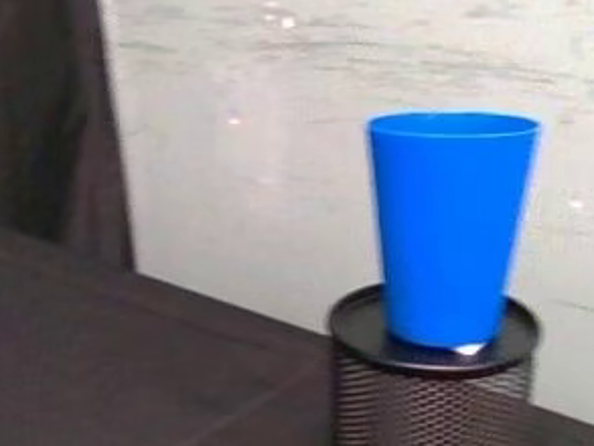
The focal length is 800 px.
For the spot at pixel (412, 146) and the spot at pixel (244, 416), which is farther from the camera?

spot at pixel (244, 416)

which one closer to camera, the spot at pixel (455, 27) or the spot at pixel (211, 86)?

spot at pixel (455, 27)

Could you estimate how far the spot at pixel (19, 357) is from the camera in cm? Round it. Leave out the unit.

51

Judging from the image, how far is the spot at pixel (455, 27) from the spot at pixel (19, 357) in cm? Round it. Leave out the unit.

47

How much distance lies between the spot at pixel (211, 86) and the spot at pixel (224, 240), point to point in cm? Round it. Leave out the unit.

19

